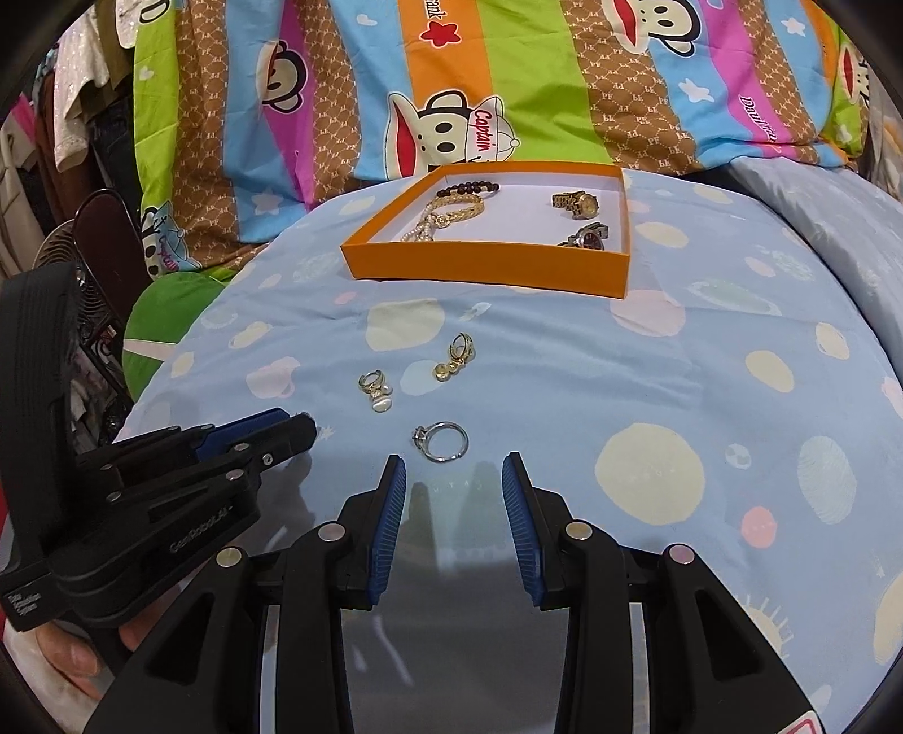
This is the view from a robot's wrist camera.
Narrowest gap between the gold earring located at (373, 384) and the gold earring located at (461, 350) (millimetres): 24 millimetres
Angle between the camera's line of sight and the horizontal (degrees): 46 degrees
